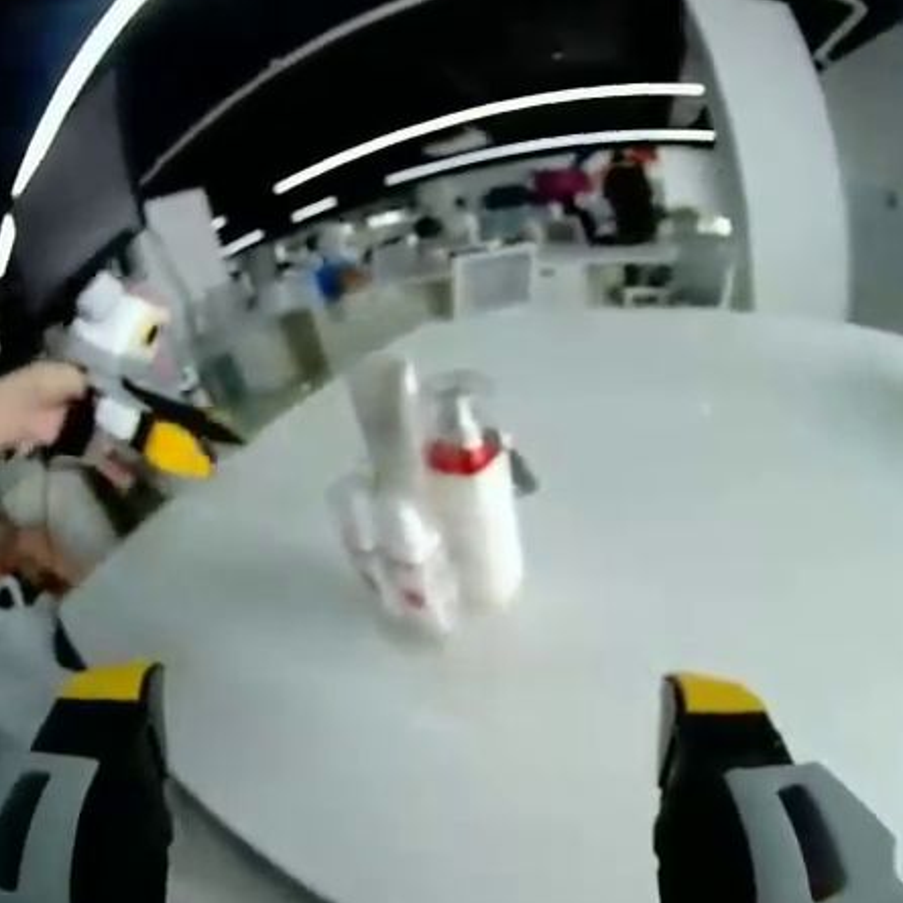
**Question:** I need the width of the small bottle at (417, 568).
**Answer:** It measures about 3.9 cm.

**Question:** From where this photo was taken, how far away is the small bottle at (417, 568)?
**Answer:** 24.6 cm from the camera.

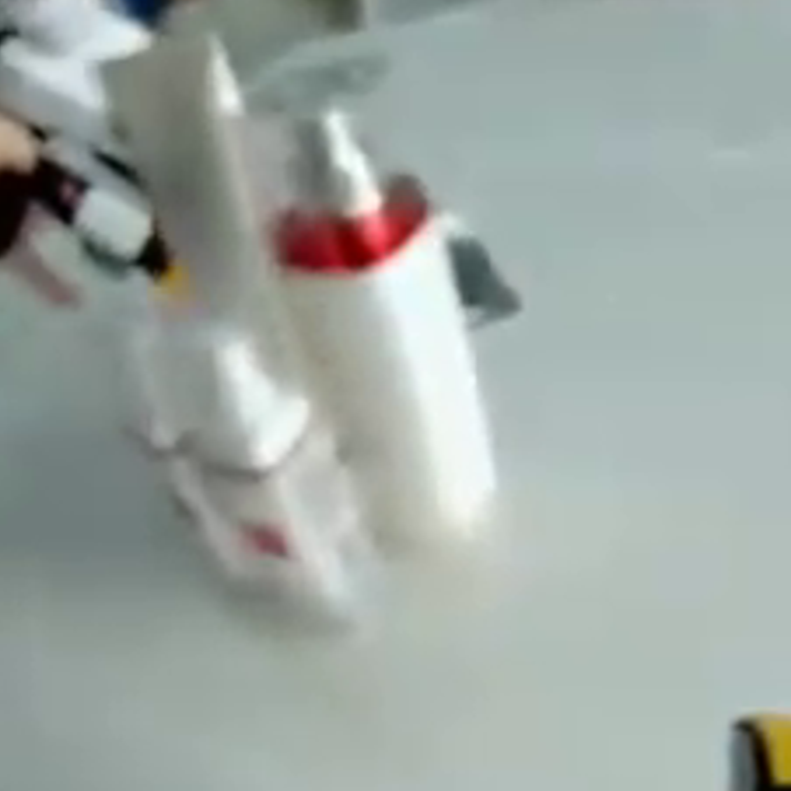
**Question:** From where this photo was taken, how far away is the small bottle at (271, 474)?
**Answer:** 20.4 cm from the camera.

